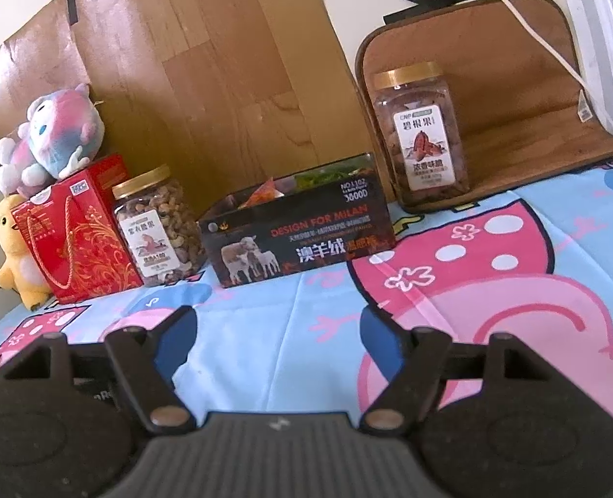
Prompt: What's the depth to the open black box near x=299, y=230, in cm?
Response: 36.4

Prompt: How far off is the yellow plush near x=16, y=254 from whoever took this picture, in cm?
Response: 50.7

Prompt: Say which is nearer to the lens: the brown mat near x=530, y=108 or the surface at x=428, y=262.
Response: surface at x=428, y=262

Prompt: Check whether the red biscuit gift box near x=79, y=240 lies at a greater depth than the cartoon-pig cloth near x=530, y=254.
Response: Yes.

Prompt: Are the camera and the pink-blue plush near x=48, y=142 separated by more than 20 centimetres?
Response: Yes.

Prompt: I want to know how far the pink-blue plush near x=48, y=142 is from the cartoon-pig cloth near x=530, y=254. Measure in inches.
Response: 24.0

